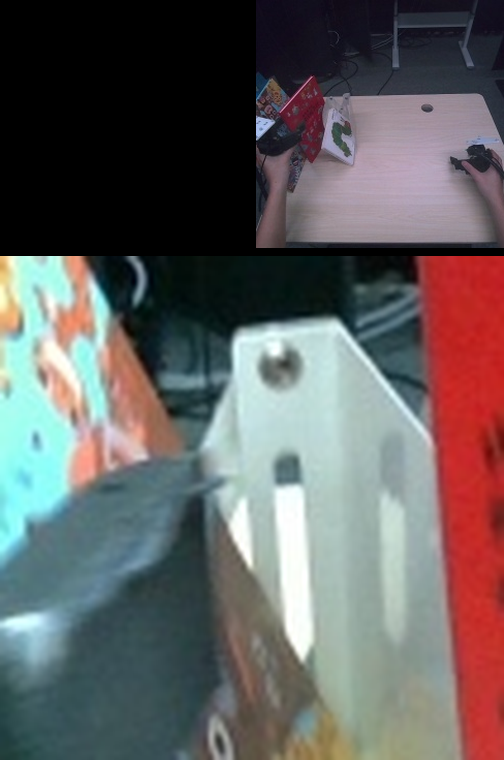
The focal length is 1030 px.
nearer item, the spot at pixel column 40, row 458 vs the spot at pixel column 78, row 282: spot at pixel column 40, row 458
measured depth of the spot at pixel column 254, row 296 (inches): 70.3
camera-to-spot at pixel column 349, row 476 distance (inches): 9.3
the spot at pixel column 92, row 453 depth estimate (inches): 7.5
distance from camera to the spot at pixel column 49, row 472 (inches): 6.9
